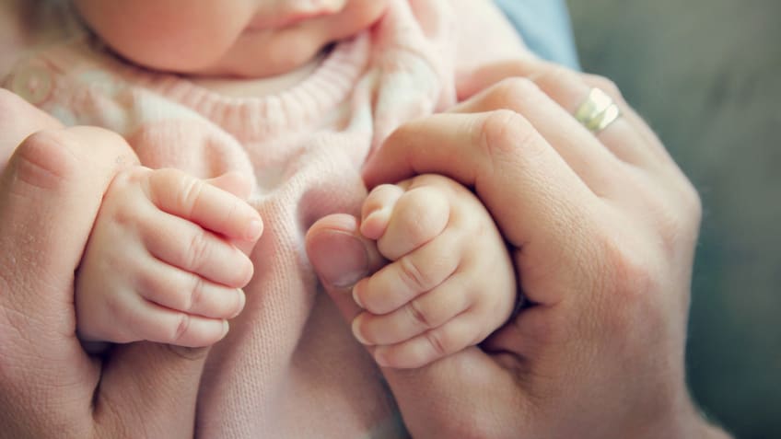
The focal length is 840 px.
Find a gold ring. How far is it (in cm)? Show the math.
Pixel: (597, 111)
Edges: (582, 123), (611, 98)
Span in pixels = sqrt((611 - 582)^2 + (123 - 98)^2) = 38 px
True span: about 1.1 cm
Depth = focal length * true span / span in pixels = 840 * 1.1 / 38 = 24.3 cm
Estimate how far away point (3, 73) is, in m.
0.236
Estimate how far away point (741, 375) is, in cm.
29.6
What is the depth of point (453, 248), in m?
0.191
